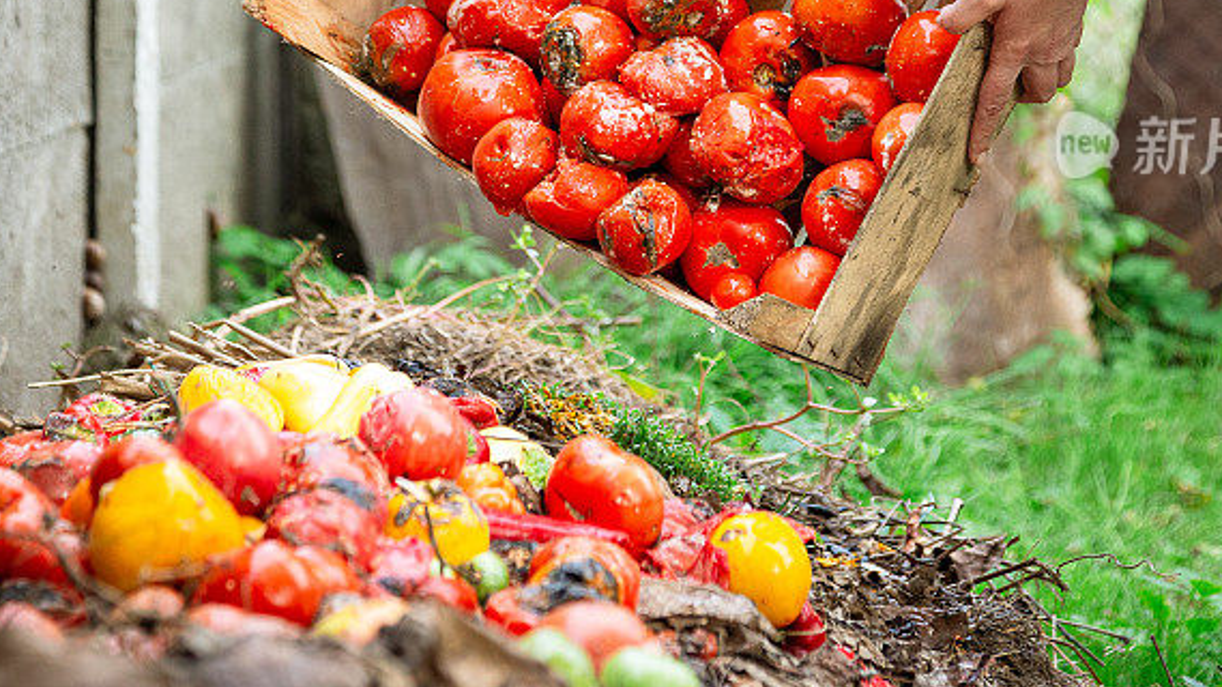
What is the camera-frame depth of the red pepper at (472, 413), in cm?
205.7
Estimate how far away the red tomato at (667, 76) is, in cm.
219.7
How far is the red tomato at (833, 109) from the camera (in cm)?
216.8
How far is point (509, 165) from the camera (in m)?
2.166
